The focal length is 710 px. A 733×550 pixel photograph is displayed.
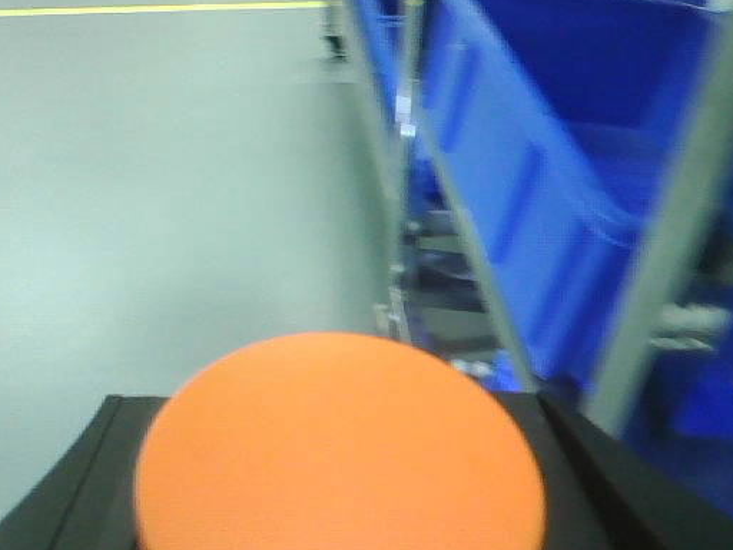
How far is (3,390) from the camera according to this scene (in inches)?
54.08

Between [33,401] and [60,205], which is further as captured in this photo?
[60,205]

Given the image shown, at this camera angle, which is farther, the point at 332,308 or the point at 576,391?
the point at 332,308

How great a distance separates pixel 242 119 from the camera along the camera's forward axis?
7.131ft

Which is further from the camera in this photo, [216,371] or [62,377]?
[62,377]

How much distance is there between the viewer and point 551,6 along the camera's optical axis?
0.832m

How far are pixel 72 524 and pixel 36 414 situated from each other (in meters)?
1.399

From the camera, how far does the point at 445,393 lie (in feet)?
0.300

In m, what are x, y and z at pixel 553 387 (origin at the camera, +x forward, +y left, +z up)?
(0.604, -0.156, -0.094)

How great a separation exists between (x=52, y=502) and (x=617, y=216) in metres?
0.446

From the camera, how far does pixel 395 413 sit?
0.284ft

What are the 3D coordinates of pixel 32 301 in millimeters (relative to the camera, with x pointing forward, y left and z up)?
(1553, 742, -59)

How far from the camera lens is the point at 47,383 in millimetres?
1390

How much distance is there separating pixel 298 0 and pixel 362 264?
5.393 ft

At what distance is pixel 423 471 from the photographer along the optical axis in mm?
80

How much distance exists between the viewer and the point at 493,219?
66.5 cm

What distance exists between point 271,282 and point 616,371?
122.0cm

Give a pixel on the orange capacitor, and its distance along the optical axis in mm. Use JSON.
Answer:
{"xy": [341, 473], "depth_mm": 78}
